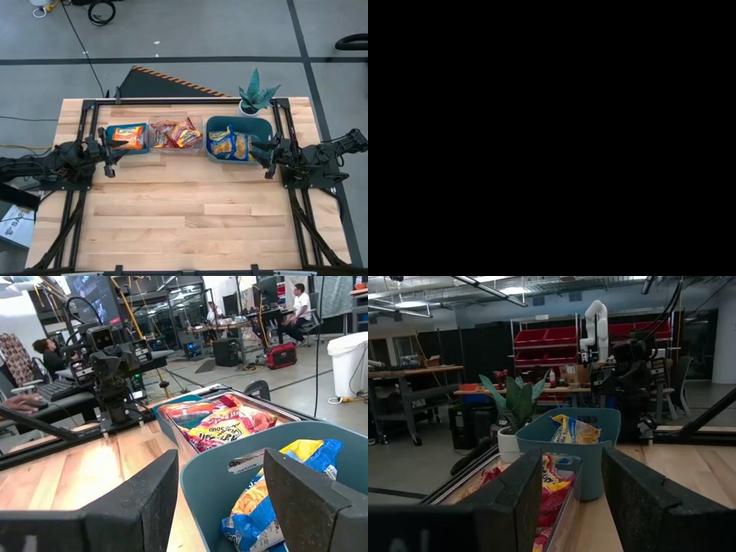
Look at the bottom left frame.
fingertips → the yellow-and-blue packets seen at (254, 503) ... 12.1 centimeters
